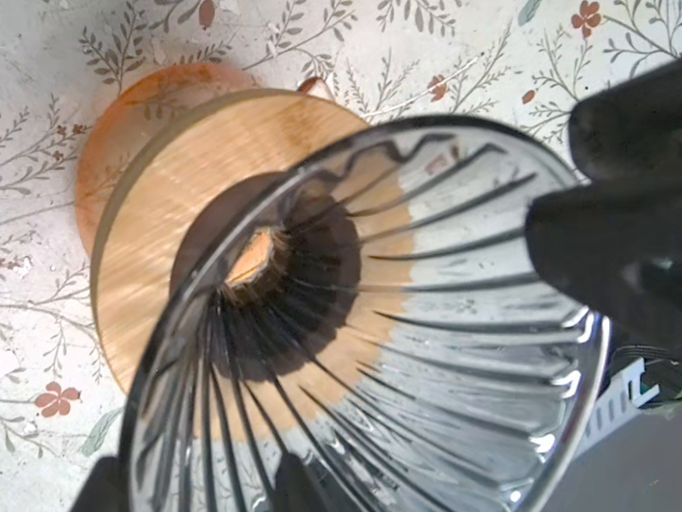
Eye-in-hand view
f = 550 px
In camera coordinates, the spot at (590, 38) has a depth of 337 millimetres.
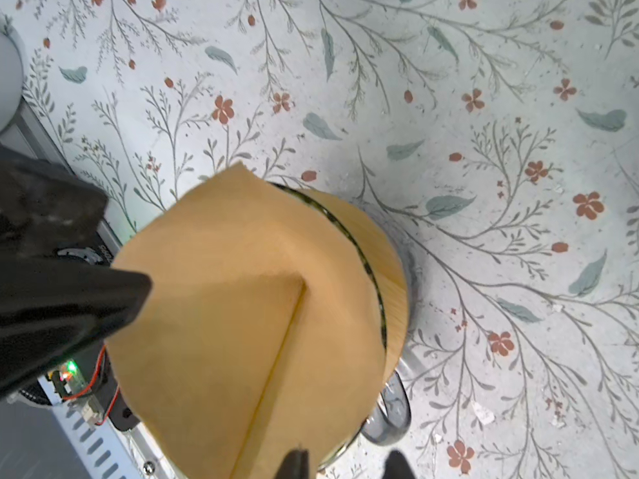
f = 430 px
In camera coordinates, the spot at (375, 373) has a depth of 135 millimetres.
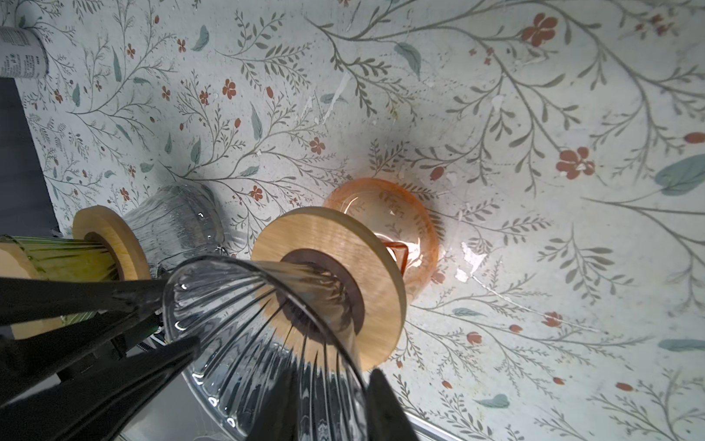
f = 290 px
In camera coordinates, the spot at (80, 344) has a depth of 120 millimetres.
